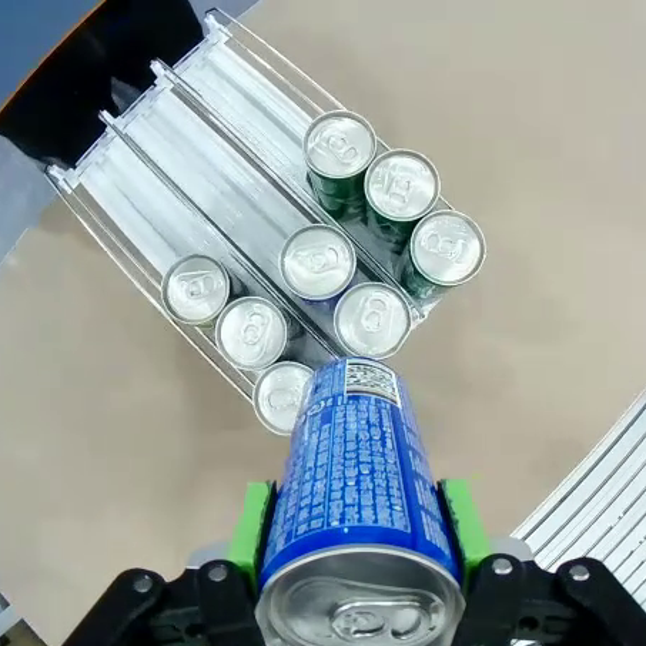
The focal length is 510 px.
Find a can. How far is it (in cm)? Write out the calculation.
Position in the image: (280, 388)
Opposite edges: (266, 427), (290, 361)
Apparent size = √((290 - 266)² + (427 - 361)²) = 70 px
True size ≈ 5.0 cm
Distance from the camera = focal length × true size / apparent size = 510 × 5.0 / 70 = 36.4 cm
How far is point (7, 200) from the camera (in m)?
1.36
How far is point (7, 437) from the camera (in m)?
0.48
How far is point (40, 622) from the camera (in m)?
0.48
